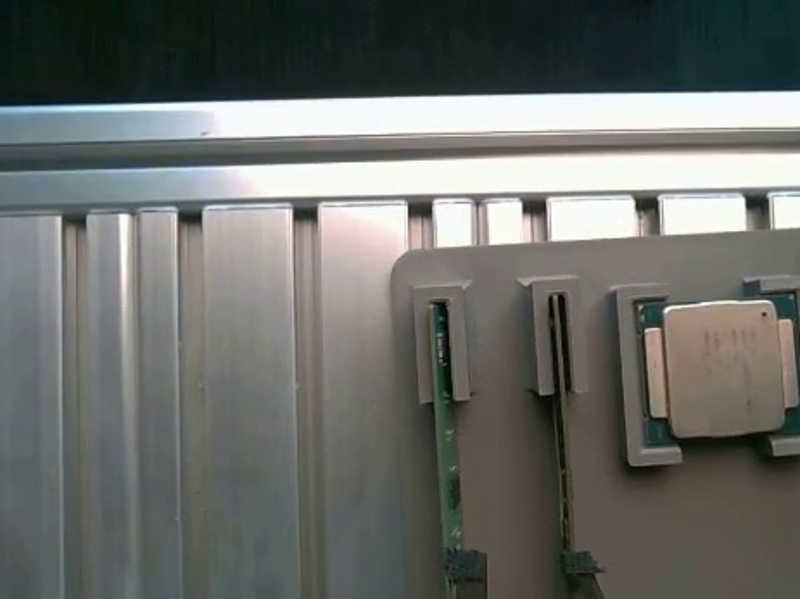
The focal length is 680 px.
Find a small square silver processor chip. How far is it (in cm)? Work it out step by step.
Location: (723, 351)
Endpoints: (721, 303), (727, 436)
Span in pixels = √((727 - 721)² + (436 - 303)²) = 133 px
Actual span ≈ 4.2 cm
Distance from the camera = focal length × actual span / span in pixels = 680 × 4.2 / 133 = 21.5 cm
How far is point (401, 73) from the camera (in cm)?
108.8
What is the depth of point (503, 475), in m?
0.226
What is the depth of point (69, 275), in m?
0.233
